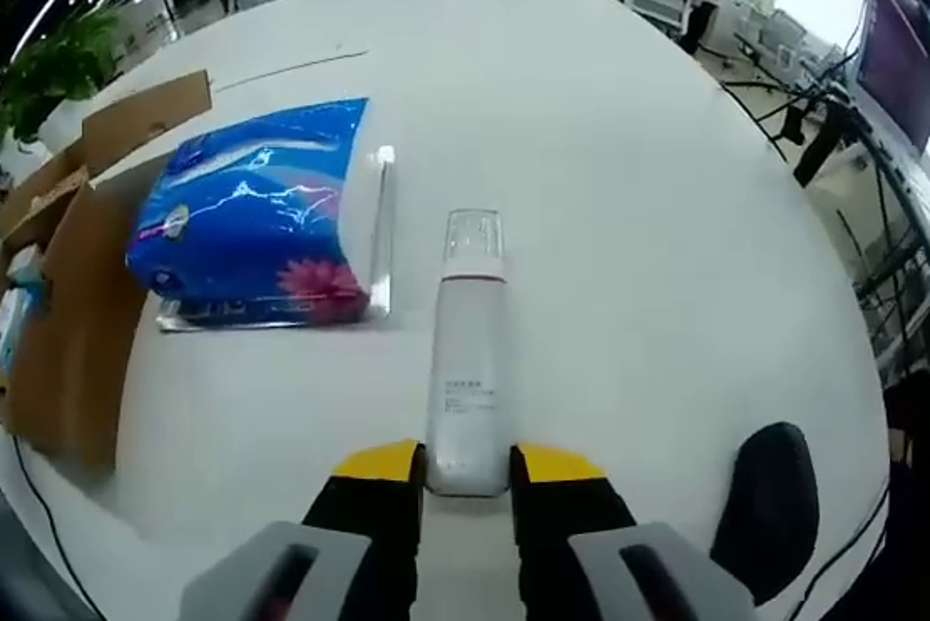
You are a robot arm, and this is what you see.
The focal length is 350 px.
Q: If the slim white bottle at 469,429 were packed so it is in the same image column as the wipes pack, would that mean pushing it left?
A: yes
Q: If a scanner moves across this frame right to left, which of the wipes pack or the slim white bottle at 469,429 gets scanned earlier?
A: the slim white bottle
